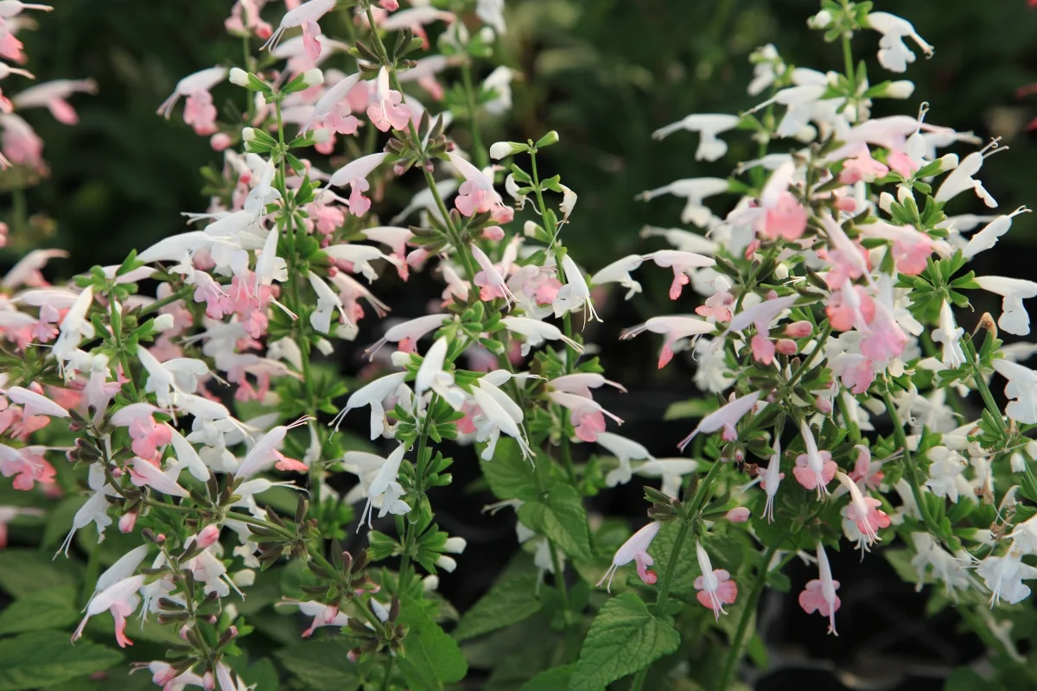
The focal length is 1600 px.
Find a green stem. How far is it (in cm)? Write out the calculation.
Position in the image: (911, 467)
Opposite edges: (885, 391), (940, 539)
Apparent size = sqrt((940 - 885)**2 + (539 - 391)**2) = 158 px
Actual size ~ 4.3 cm
Distance from the camera = focal length * actual size / apparent size = 1600 * 4.3 / 158 = 43.5 cm
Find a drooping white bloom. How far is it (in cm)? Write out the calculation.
Position in the image: (705, 133)
Opposite edges: (653, 131), (736, 126)
Apparent size = sqrt((736 - 653)**2 + (131 - 126)**2) = 83 px
Actual size ~ 2.8 cm
Distance from the camera = focal length * actual size / apparent size = 1600 * 2.8 / 83 = 54.0 cm
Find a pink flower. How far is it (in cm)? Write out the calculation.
Position in the image: (821, 592)
Opposite edges: (819, 543), (829, 632)
Apparent size = sqrt((829 - 819)**2 + (632 - 543)**2) = 90 px
Actual size ~ 2.4 cm
Distance from the camera = focal length * actual size / apparent size = 1600 * 2.4 / 90 = 42.7 cm
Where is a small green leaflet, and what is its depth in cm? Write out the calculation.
Position in the image: (499, 607)
Opposite edges: (453, 637), (535, 586)
Apparent size = sqrt((535 - 453)**2 + (637 - 586)**2) = 97 px
Actual size ~ 2.9 cm
Distance from the camera = focal length * actual size / apparent size = 1600 * 2.9 / 97 = 47.8 cm
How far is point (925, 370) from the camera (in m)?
0.44
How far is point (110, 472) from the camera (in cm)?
41.1
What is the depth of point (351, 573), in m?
0.43
